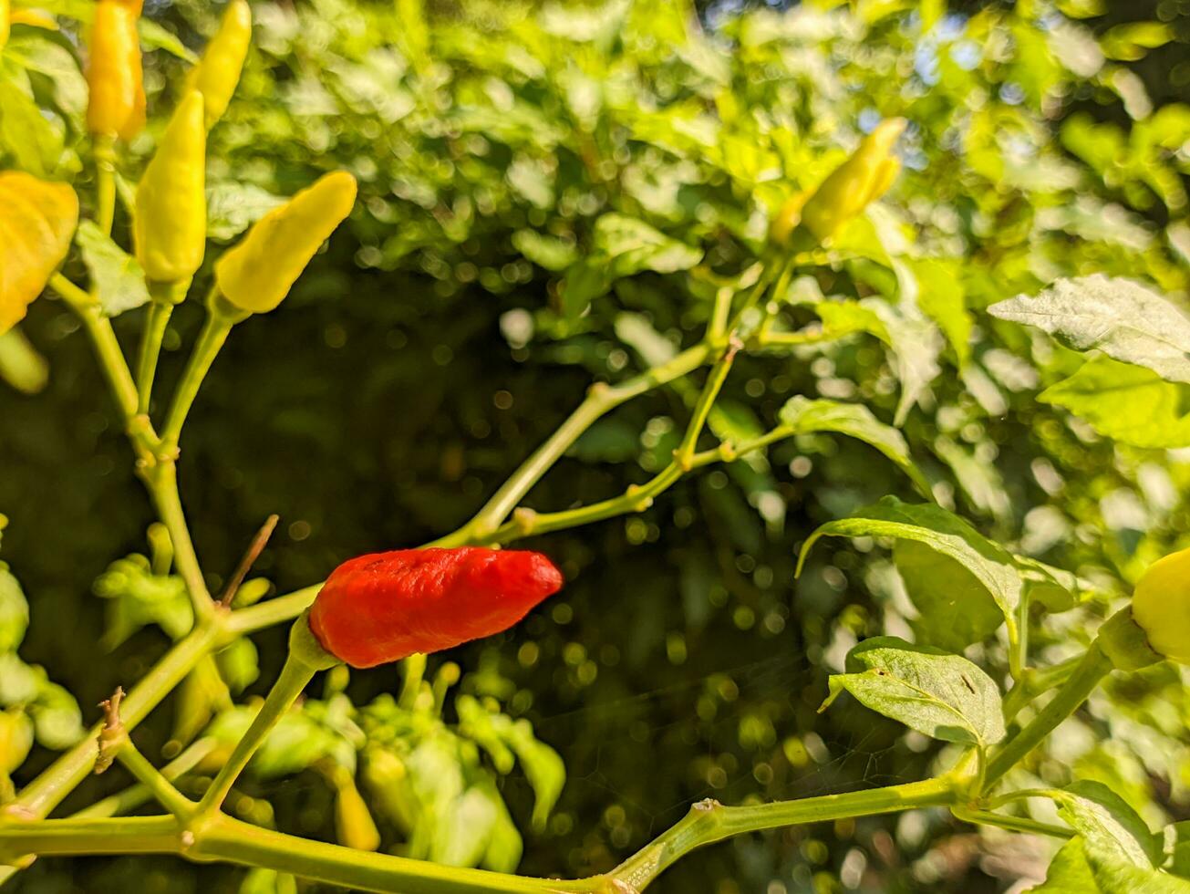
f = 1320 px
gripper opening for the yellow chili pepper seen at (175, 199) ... 0.4 inches
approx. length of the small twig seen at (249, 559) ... 0.6 inches
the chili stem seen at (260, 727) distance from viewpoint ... 6.1 inches
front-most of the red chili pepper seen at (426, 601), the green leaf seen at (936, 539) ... the red chili pepper
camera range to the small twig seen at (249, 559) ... 7.8 inches
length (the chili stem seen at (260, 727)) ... 1.0 inches
